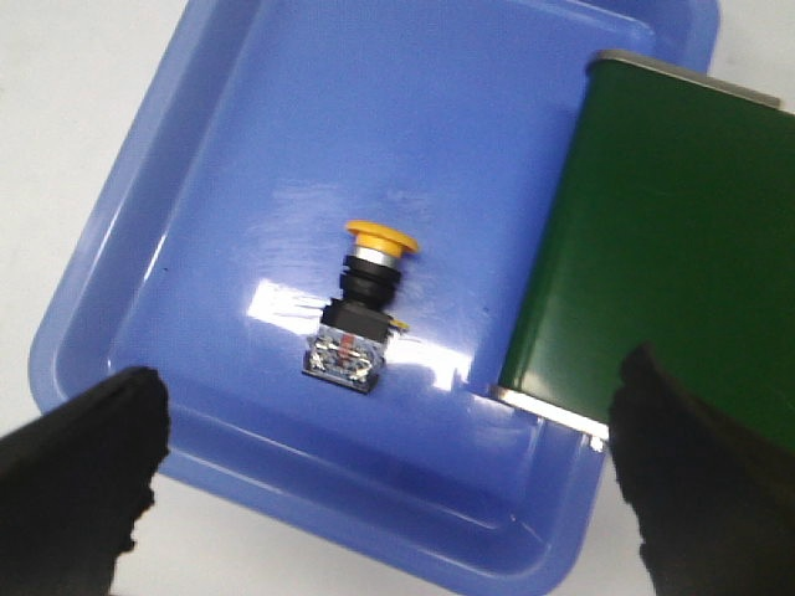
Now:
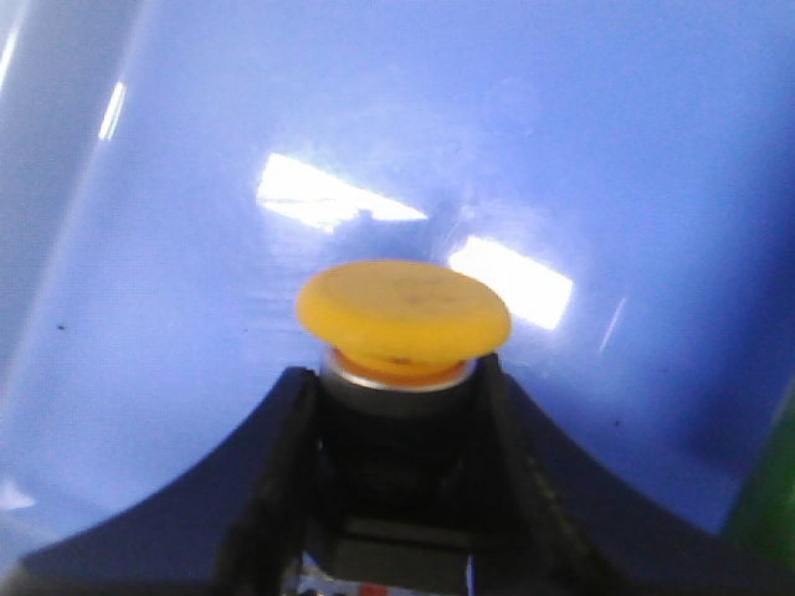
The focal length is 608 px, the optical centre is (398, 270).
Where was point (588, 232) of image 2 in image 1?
[473, 208]
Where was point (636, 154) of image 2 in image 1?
[495, 166]
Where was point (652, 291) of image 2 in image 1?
[510, 237]
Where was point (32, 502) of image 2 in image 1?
hidden
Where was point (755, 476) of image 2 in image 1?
[536, 285]
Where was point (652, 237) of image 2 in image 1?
[507, 209]
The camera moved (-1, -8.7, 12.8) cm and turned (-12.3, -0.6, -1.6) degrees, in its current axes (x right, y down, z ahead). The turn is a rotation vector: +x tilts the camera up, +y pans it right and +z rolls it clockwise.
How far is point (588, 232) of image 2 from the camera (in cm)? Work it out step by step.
In image 1: (473, 208)
Lens distortion: small
With the camera's turn undone = (473, 208) rotated by (12.3, 0.6, 1.6) degrees = (487, 73)
Disparity in y = 73 − 232 = -159 px
Pixels from centre = 73 − 270 = -197 px
Depth = (focal length × move down − pixels from centre × move ahead) / disparity = (608 × (-8.7) − (-197) × 12.8) / (-159) = (-5289.6 − (-2521.6)) / (-159) = -2768 / (-159) = 17.4 cm
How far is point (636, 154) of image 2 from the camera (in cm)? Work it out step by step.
In image 1: (495, 166)
Lens distortion: small
With the camera's turn undone = (495, 166) rotated by (12.3, 0.6, 1.6) degrees = (513, 27)
Disparity in y = 27 − 154 = -127 px
Pixels from centre = 27 − 270 = -243 px
Depth = (focal length × move down − pixels from centre × move ahead) / disparity = (608 × (-8.7) − (-243) × 12.8) / (-127) = (-5289.6 − (-3110.4)) / (-127) = -2179.2 / (-127) = 17.2 cm
